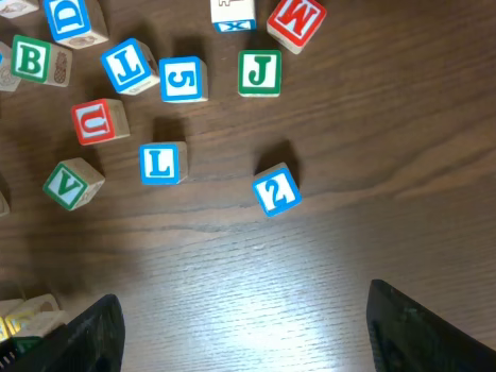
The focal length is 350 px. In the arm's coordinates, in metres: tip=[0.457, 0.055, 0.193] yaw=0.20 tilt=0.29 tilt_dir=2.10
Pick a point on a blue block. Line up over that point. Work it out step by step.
Blue block: at (274, 186)
Spot straight below the gripper: (257, 202)
Error right in the picture ≈ 0.012 m
Error up in the picture ≈ 0.013 m
Picture right, in the arm's axes = (cos(yaw), sin(yaw)) = (cos(0.20), sin(0.20)) = (0.980, 0.199)
Picture up, in the arm's axes = (-sin(yaw), cos(yaw)) = (-0.199, 0.980)
Move = error right × picture right + error up × picture up = 0.012 × (0.980, 0.199) + 0.013 × (-0.199, 0.980) = (0.009, 0.015) m
Goal = tip + move = (0.457, 0.055) + (0.009, 0.015) = (0.466, 0.070) m
Length of the move = √(0.009² + 0.015²) = 0.017 m
Lined up already (within 0.02 m)? 0.017 < 0.02, so yes
